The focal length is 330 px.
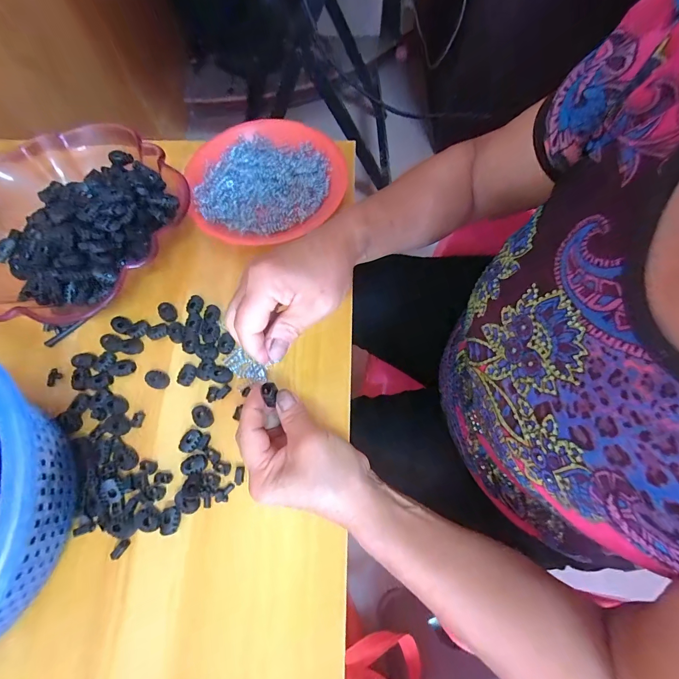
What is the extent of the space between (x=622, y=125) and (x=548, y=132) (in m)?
0.062

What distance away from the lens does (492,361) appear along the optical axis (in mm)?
243

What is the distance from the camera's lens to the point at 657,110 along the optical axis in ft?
0.565

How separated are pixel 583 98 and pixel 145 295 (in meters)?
0.416

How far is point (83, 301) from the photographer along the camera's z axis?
1.107 feet

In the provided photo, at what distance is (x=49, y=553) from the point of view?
0.251m

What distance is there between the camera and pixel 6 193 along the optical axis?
1.232 feet

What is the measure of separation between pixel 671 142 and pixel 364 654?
568mm

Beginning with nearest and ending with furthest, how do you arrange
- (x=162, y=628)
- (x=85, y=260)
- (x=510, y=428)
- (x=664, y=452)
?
(x=664, y=452)
(x=510, y=428)
(x=162, y=628)
(x=85, y=260)

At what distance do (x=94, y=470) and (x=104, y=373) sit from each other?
93 millimetres

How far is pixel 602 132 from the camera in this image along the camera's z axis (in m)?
0.200

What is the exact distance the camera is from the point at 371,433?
0.439 m

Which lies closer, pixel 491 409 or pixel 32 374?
pixel 491 409

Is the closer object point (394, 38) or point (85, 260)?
point (85, 260)

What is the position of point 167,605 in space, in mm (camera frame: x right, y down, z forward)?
(-140, 216, 266)

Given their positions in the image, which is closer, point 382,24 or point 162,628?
point 162,628

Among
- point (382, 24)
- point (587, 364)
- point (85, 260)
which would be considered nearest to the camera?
point (587, 364)

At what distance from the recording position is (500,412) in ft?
0.749

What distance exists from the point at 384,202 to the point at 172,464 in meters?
0.305

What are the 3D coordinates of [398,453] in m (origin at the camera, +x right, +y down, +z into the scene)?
(0.076, 0.149, 0.429)

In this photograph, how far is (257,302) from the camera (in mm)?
223

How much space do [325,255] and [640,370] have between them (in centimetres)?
18.7

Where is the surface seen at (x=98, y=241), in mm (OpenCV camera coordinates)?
(-243, -98, 333)
